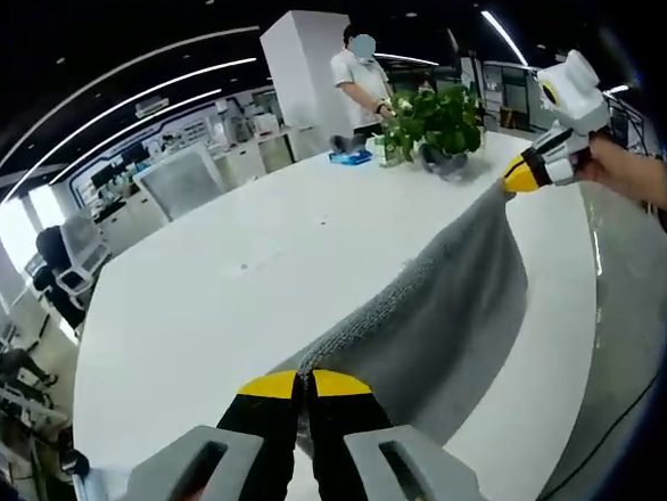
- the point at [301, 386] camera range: 9.8 cm.
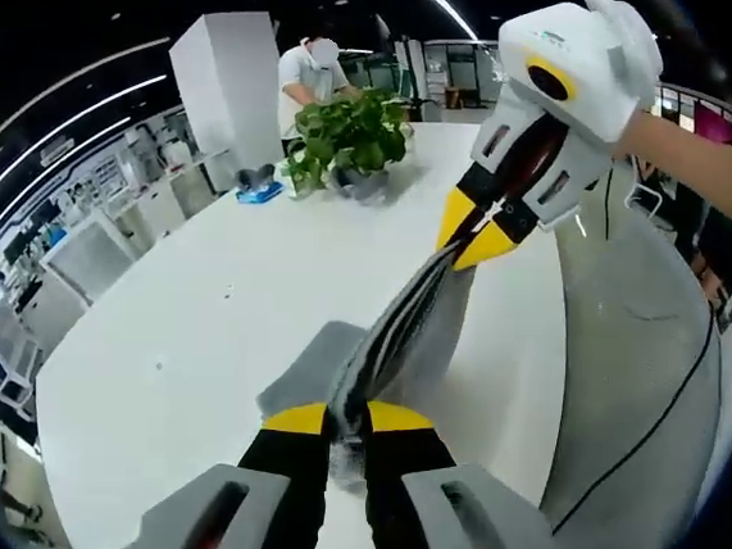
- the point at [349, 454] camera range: 10.5 cm.
